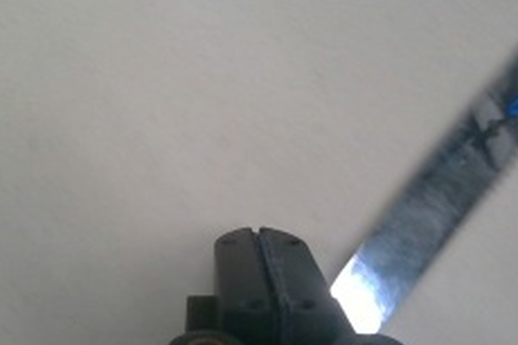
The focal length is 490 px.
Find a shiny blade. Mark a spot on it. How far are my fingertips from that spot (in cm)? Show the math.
Where the fingertips would meet: pixel (249, 278), depth: about 11.2 cm
Shiny blade: pixel (478, 149), depth: about 11.3 cm
Ahead = object depth - fingertip depth = 11.3 - 11.2 = 0.1 cm
Right of the fingertips: about 5.4 cm
Down from the fingertips: about -3.0 cm
Total distance = sqrt(ahead^2 + right^2 + down^2) = sqrt(0.1^2 + 5.4^2 + (-3.0)^2) = 6.2 cm
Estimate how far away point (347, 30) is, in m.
0.120
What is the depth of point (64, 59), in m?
0.124
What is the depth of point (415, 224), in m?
0.111
